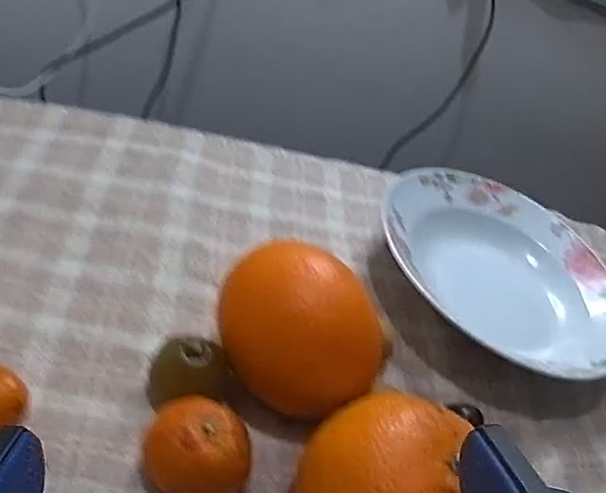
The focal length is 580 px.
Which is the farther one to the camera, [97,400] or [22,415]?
[97,400]

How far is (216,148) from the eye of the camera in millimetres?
391

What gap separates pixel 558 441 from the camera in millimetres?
277

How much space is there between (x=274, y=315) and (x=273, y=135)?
15.66 inches

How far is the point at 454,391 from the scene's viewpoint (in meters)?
0.285

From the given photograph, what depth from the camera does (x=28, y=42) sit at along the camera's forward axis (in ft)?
1.619

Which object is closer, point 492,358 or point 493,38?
point 492,358

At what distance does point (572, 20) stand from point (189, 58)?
389 millimetres

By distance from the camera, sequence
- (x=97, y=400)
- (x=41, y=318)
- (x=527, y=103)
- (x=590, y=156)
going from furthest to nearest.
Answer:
(x=590, y=156)
(x=527, y=103)
(x=41, y=318)
(x=97, y=400)

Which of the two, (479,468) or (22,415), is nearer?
(479,468)

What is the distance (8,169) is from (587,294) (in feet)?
1.230

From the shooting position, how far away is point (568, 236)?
1.277 feet

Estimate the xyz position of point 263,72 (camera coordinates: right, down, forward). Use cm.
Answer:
(-3.6, -16.8, 54.4)

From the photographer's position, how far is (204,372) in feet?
0.711

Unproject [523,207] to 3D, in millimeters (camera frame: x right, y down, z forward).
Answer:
(160, -29, 402)

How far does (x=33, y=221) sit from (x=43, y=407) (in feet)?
0.380

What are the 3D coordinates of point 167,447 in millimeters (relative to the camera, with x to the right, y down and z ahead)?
(-44, 67, 182)

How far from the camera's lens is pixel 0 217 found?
0.278 m

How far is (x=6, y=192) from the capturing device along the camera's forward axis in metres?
0.292

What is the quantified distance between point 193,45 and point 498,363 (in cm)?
39.1

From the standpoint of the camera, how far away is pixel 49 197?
0.301m

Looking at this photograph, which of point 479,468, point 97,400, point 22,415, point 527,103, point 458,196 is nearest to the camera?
point 479,468
